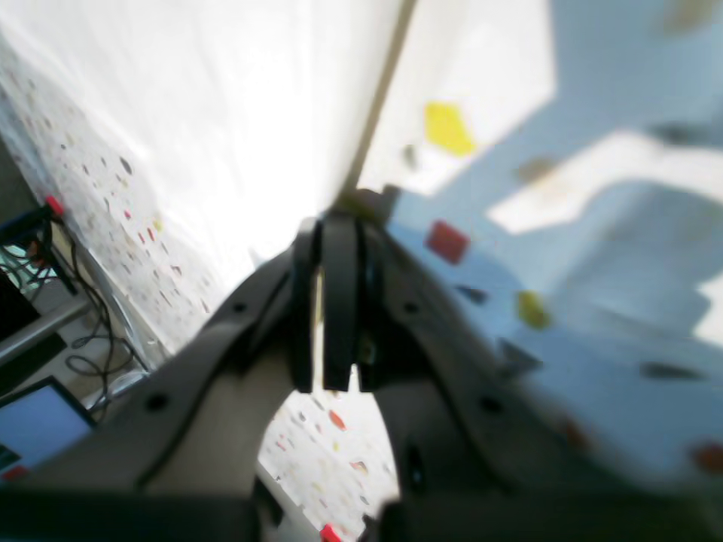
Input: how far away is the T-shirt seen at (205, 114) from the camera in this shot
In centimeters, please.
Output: Its depth is about 14.1cm.
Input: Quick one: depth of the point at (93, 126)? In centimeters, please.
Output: It's about 25.0cm away.
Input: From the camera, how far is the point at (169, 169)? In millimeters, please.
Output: Roughly 195mm from the viewpoint.
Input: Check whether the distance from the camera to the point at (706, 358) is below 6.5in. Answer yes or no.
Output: yes
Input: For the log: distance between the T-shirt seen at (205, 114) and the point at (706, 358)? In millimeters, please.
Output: Looks like 149mm.
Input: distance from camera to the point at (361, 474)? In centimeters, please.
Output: Approximately 23.5cm.
